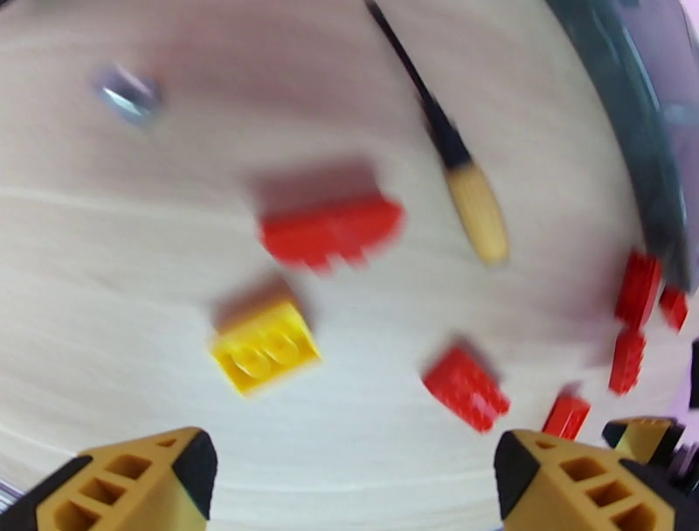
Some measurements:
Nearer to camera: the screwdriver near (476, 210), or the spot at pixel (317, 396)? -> Going with the screwdriver near (476, 210).
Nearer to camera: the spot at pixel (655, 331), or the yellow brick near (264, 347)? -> Going with the yellow brick near (264, 347).
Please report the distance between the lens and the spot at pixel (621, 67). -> Roughly 6.2 inches.
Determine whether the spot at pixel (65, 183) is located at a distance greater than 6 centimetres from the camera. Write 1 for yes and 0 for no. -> 1
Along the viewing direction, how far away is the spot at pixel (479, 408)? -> The spot at pixel (479, 408) sits about 8.5 inches away.
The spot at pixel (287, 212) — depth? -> Approximately 7.0 inches.
